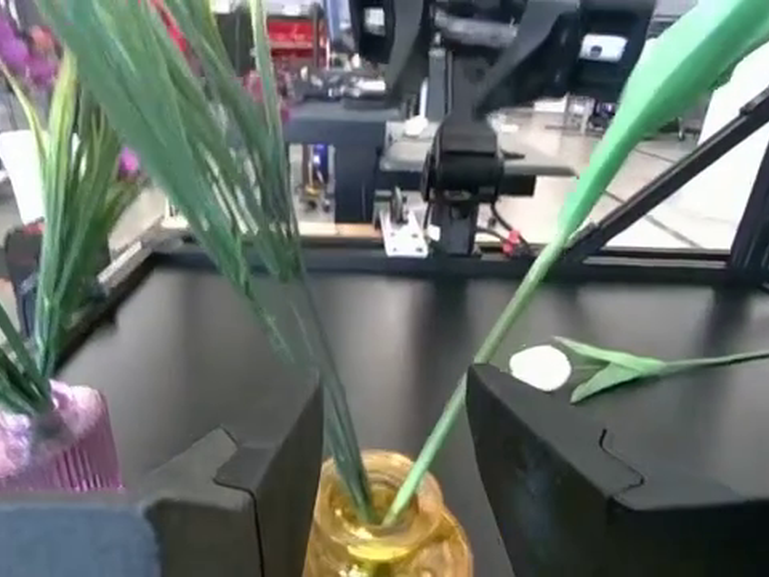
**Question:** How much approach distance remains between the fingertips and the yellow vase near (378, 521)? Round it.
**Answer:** 4 cm

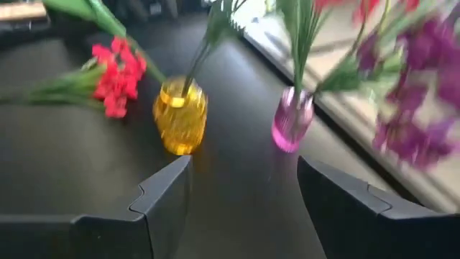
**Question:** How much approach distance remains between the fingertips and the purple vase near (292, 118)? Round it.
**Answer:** 22 cm

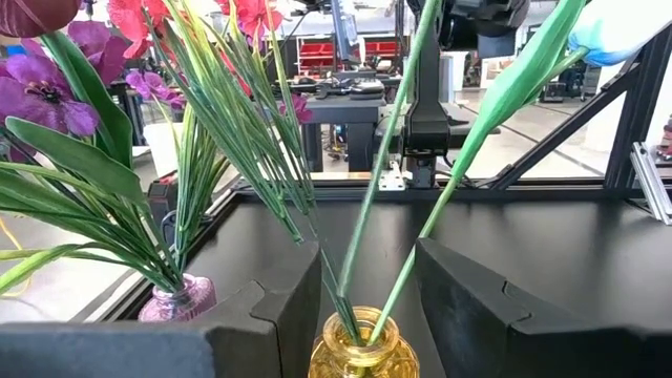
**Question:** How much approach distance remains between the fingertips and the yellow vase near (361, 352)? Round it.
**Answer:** 5 cm

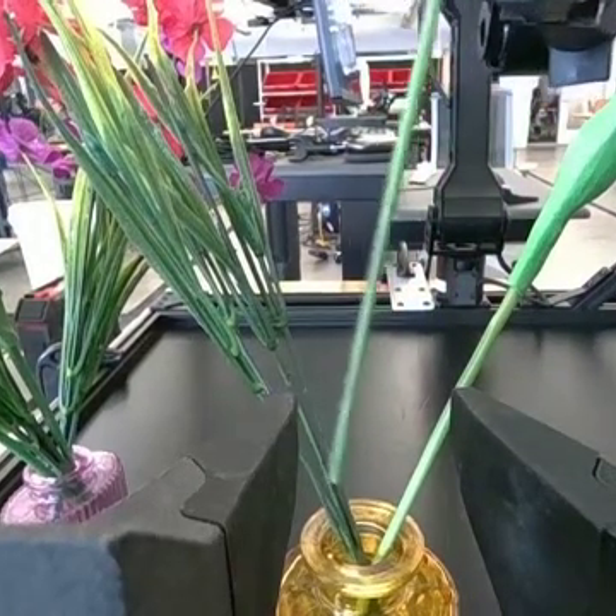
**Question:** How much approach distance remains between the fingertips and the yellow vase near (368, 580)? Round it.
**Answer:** 5 cm

